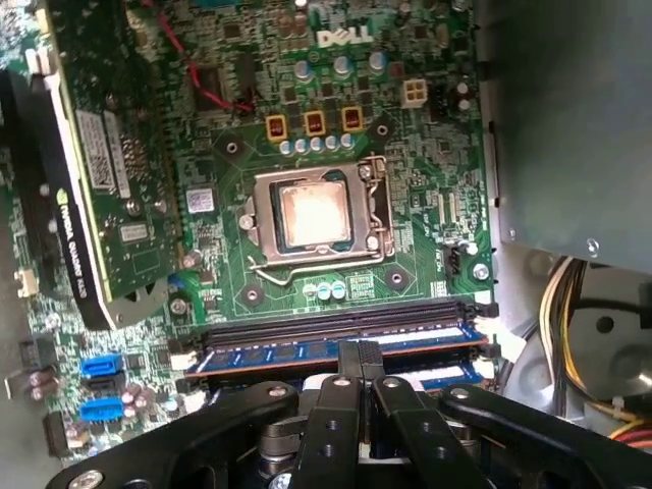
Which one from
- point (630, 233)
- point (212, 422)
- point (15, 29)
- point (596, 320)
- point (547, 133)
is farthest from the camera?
point (596, 320)

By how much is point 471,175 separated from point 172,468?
0.180m

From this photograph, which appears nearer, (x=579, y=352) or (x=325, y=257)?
(x=325, y=257)

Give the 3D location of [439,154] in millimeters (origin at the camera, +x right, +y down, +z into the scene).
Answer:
(56, -47, 201)

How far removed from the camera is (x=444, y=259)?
0.206m

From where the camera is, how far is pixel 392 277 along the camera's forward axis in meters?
0.207

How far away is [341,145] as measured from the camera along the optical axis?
19.8cm

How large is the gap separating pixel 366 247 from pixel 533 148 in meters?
0.086

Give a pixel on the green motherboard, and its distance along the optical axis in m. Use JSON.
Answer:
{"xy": [336, 133], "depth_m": 0.198}

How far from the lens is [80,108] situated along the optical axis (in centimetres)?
13.3

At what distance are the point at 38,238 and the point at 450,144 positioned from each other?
21.3 cm

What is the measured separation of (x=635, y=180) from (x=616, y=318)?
13.8cm

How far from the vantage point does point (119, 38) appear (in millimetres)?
166

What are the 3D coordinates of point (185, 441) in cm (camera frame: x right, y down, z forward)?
(-3.1, 4.2, 8.7)

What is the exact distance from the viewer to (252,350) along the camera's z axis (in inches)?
7.80

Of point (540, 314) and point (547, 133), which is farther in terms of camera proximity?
point (540, 314)

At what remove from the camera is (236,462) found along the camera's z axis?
100 mm

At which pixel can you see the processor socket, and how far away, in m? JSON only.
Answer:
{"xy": [317, 218], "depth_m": 0.200}

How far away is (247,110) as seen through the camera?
7.56 inches
